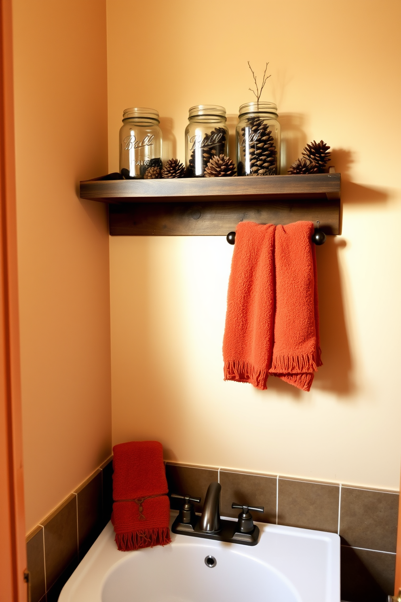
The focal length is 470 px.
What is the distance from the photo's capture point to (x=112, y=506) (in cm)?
143

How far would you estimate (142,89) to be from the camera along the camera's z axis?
1427mm

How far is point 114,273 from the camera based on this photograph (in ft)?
4.96

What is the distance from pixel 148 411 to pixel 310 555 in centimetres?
62

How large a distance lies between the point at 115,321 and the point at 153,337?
14cm

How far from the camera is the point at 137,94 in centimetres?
143

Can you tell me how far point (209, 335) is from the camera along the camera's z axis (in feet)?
4.77

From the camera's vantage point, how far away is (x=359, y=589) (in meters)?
1.37

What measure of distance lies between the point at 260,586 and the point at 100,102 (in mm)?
1441

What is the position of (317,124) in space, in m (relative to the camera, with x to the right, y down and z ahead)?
(0.32, -0.49, 1.31)

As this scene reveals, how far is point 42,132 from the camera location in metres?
1.14

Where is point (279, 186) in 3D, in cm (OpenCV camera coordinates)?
(20, -29, 118)

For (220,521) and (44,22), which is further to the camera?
(220,521)

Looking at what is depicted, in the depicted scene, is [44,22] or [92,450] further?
[92,450]

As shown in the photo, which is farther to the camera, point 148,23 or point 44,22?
point 148,23

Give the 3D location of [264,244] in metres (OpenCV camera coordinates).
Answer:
(0.17, -0.15, 1.27)

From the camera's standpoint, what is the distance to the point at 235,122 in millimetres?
1368

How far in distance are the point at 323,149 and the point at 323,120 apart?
0.14 m

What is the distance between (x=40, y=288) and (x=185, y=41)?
2.74 feet

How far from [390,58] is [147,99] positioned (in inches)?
26.8

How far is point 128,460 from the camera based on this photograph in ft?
4.68
